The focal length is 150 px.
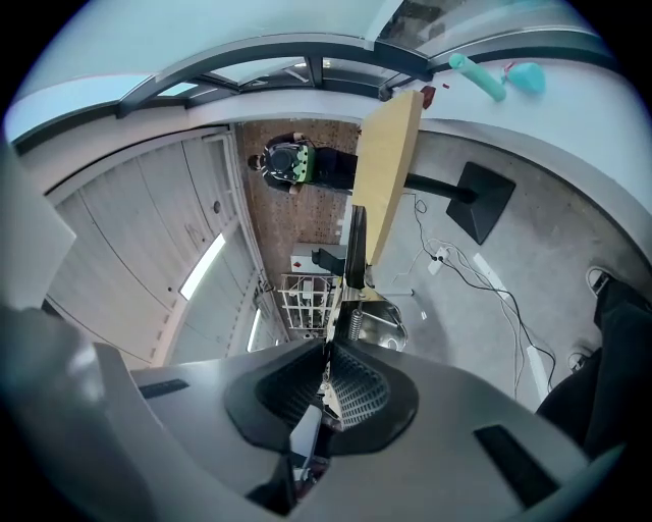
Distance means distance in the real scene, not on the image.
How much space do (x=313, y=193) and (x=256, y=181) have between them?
117.0 centimetres

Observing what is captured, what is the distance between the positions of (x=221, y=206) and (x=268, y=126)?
69.22 inches

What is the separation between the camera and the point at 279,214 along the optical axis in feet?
10.907

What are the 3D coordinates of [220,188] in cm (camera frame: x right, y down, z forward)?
(-215.3, -146.5, 255.1)

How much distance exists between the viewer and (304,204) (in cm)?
321.4

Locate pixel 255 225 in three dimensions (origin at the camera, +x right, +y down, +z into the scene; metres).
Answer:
(-1.746, -0.850, 3.439)

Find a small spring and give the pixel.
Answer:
(352,323)

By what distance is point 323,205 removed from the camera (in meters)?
3.287

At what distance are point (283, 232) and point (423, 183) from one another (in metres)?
3.439

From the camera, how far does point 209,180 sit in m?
2.127

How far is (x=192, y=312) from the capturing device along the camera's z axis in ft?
6.810

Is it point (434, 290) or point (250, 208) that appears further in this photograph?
point (250, 208)

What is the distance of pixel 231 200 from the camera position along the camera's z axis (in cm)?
290.9

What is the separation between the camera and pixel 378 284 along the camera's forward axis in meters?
2.140

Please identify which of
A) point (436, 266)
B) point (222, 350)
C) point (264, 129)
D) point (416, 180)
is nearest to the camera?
point (416, 180)

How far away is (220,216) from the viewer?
2675 millimetres

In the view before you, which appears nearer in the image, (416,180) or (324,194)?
(416,180)

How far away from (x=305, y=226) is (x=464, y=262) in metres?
3.274
